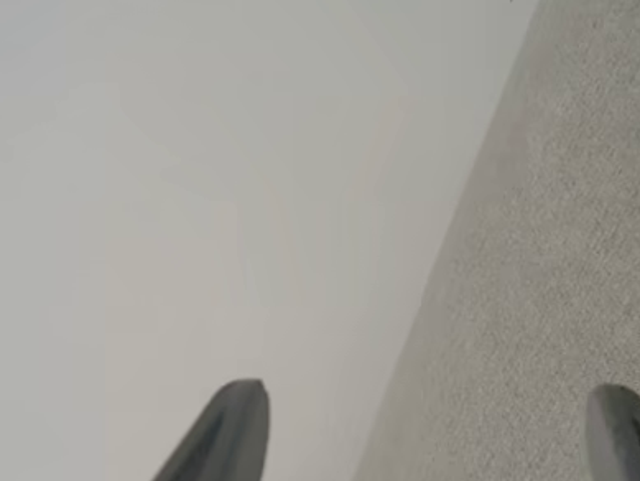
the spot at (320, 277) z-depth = 710 millimeters.
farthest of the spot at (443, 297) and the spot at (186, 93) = The spot at (186, 93).
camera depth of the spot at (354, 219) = 685 millimeters.
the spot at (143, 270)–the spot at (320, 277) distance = 147 millimeters.
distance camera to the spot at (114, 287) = 714 millimeters.
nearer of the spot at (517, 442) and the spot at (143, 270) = The spot at (517, 442).
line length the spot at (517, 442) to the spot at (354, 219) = 430 millimeters.
